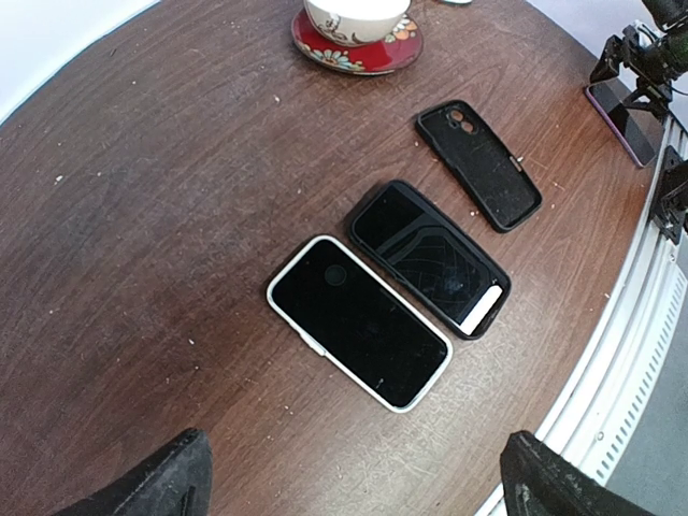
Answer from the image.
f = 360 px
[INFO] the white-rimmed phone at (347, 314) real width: 7.5 centimeters
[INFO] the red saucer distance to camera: 36.8 centimeters
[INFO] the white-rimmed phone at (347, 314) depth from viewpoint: 28.6 centimeters
